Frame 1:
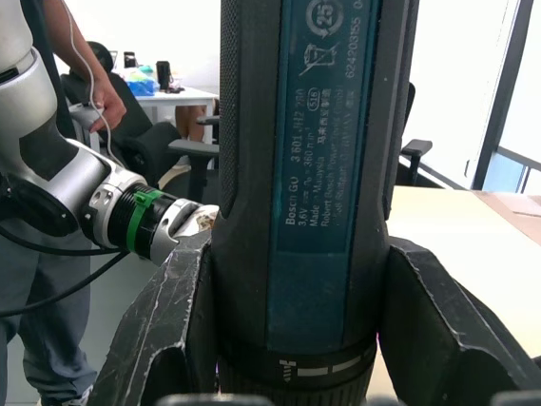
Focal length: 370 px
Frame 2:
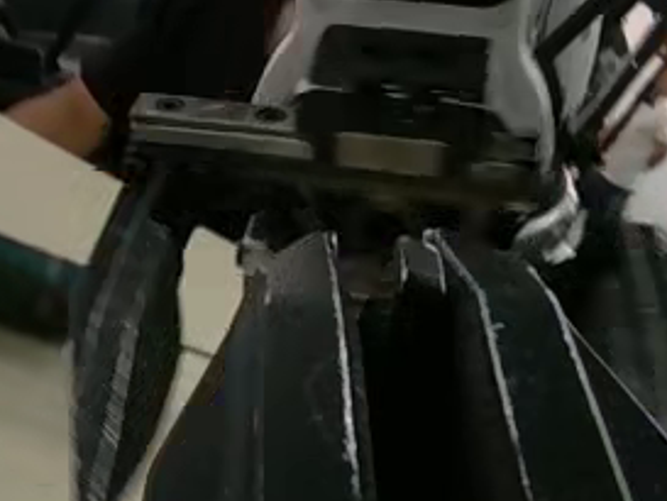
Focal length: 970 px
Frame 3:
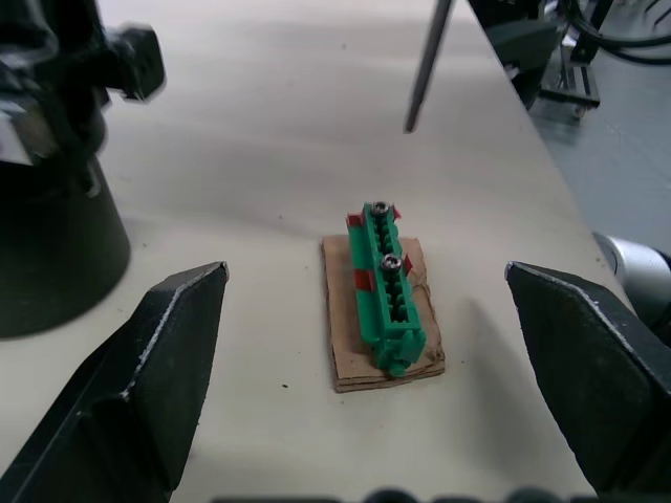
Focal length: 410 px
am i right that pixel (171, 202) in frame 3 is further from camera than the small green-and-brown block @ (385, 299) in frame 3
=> Yes
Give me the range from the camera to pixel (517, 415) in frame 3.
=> Around 0.095 m
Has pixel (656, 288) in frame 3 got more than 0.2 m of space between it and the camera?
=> Yes
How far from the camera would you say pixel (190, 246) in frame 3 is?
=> Around 0.127 m
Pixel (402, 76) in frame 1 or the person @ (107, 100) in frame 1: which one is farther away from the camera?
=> The person @ (107, 100) in frame 1
